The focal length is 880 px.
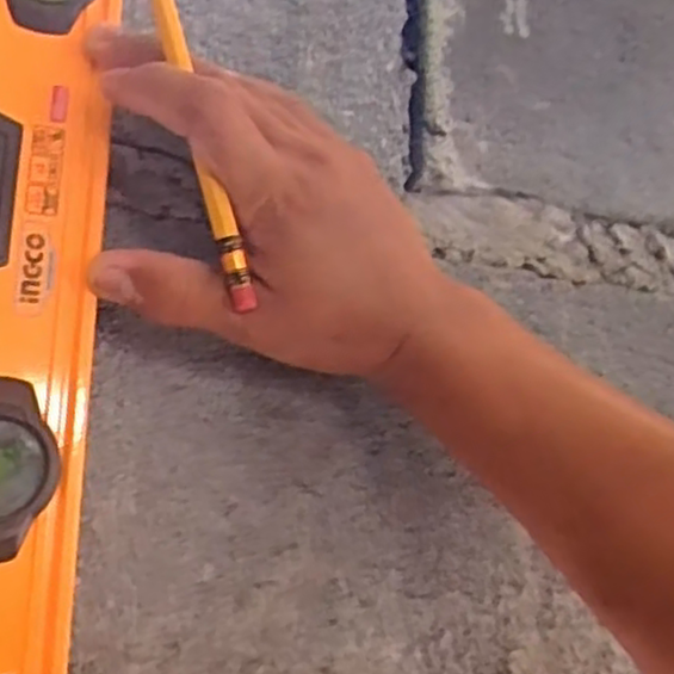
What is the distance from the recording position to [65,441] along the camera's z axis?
30.5 centimetres

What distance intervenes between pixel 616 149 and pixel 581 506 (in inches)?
9.52

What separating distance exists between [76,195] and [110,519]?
0.401 feet

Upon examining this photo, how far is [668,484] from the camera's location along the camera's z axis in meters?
0.277

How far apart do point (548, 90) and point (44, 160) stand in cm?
26.0

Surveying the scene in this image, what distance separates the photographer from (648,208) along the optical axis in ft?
1.520

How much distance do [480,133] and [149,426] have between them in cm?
22.0

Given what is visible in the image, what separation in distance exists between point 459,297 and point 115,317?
5.41 inches

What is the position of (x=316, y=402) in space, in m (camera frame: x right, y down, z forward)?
(-0.009, 0.028, 0.369)

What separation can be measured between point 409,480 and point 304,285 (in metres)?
0.106

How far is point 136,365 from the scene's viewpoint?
0.348 m

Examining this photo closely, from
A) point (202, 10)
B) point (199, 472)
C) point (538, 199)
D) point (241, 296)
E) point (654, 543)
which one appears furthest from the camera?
point (538, 199)

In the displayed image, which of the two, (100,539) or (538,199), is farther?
(538,199)

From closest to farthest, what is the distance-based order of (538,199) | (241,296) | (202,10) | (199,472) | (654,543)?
(654,543), (241,296), (199,472), (202,10), (538,199)

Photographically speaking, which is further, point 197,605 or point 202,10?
point 202,10

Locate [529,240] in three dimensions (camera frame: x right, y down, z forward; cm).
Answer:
(9.5, -4.8, 43.2)

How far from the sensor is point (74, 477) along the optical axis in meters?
0.304

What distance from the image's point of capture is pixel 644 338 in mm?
442

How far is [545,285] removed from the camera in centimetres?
42.9

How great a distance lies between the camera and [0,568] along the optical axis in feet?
0.945

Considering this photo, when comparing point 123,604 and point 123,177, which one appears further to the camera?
point 123,177

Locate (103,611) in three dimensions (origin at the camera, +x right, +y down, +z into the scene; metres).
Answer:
(-0.085, 0.100, 0.322)

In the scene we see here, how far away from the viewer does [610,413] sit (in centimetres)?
29.8
